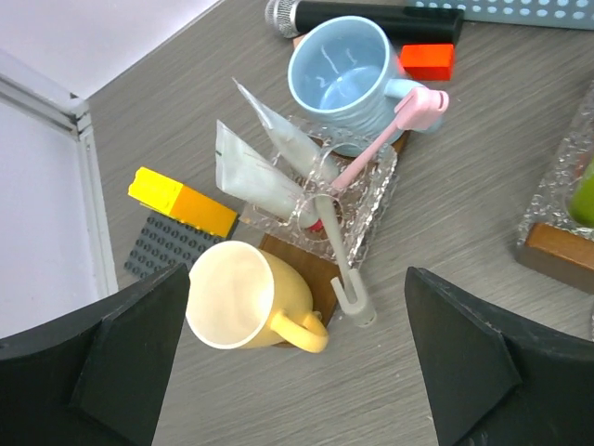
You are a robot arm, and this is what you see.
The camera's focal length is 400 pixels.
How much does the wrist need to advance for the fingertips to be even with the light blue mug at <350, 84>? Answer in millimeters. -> Around 296 mm.
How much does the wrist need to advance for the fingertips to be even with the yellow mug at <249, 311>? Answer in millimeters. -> Around 98 mm.
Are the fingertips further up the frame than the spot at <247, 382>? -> Yes.
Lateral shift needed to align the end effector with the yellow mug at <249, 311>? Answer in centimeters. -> Left: 4.7 cm.
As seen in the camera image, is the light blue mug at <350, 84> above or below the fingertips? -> Above.
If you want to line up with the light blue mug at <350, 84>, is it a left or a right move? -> Right.
